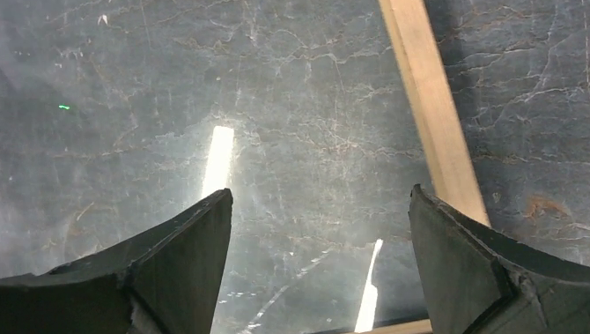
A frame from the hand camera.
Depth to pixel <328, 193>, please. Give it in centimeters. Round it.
24 cm
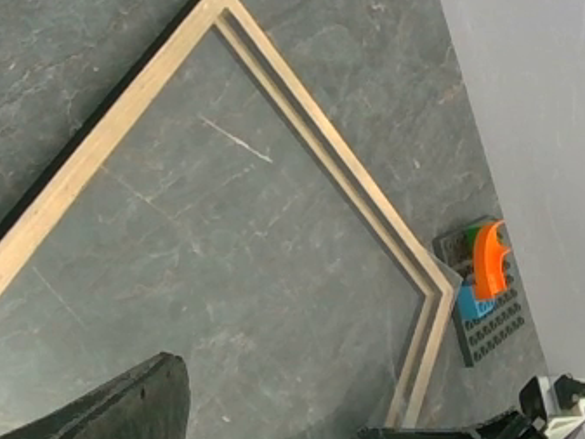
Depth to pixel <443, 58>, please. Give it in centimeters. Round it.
79 cm
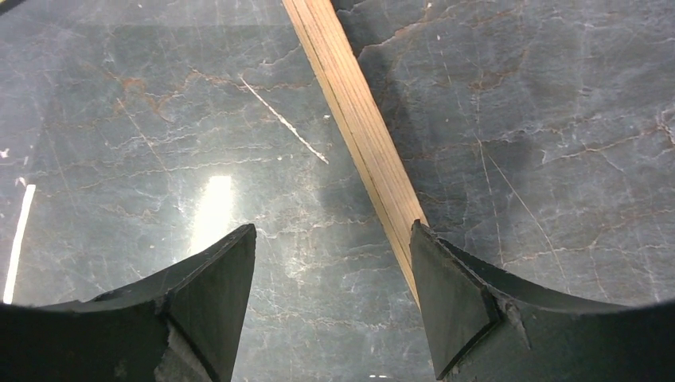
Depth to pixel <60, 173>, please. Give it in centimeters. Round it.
24 cm
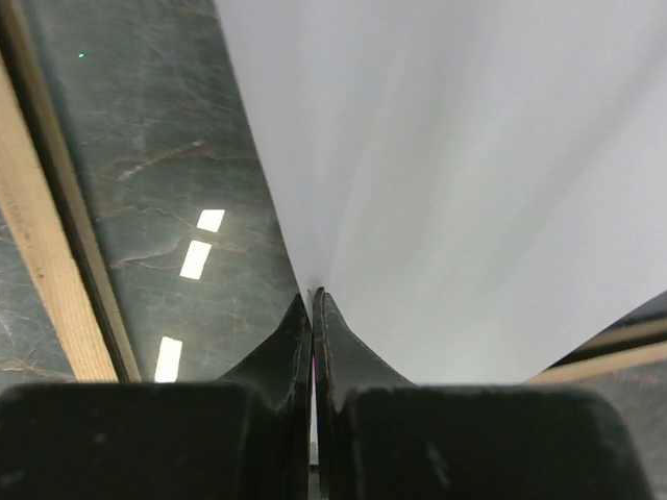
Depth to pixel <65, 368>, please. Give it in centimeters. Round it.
19 cm
